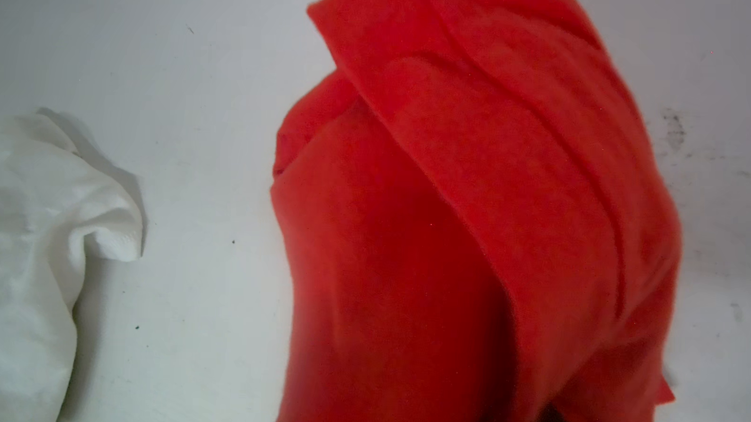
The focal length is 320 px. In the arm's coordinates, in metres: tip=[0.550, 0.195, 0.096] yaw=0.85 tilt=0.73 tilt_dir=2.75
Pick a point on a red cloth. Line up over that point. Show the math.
Red cloth: pixel (502, 92)
Spot straight below the gripper: (458, 327)
Error right in the picture ~ 0.030 m
Error up in the picture ~ 0.064 m
Picture right, in the arm's axes = (cos(yaw), sin(yaw)) = (cos(0.85), sin(0.85)) = (0.660, 0.751)
Picture up, in the arm's axes = (-sin(yaw), cos(yaw)) = (-0.751, 0.660)
Move = error right * picture right + error up * picture up = 0.030 * (0.660, 0.751) + 0.064 * (-0.751, 0.660) = (-0.028, 0.065) m
New position = tip + move = (0.550, 0.195) + (-0.028, 0.065) = (0.522, 0.260) m
Distance to move = sqrt((-0.028)**2 + 0.065**2) = 0.071 m
Lined up before moving (within 0.02 m)? 0.071 >= 0.02, so no
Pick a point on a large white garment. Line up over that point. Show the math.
Large white garment: pixel (41, 207)
Spot straight below the gripper: (458, 327)
Error right in the picture ~ -0.316 m
Error up in the picture ~ 0.075 m
Picture right, in the arm's axes = (cos(yaw), sin(yaw)) = (cos(0.85), sin(0.85)) = (0.660, 0.751)
Picture up, in the arm's axes = (-sin(yaw), cos(yaw)) = (-0.751, 0.660)
Move = error right * picture right + error up * picture up = -0.316 * (0.660, 0.751) + 0.075 * (-0.751, 0.660) = (-0.265, -0.188) m
New position = tip + move = (0.550, 0.195) + (-0.265, -0.188) = (0.285, 0.007) m
Distance to move = sqrt((-0.265)**2 + (-0.188)**2) = 0.325 m
Lined up before moving (within 0.02 m)? 0.325 >= 0.02, so no
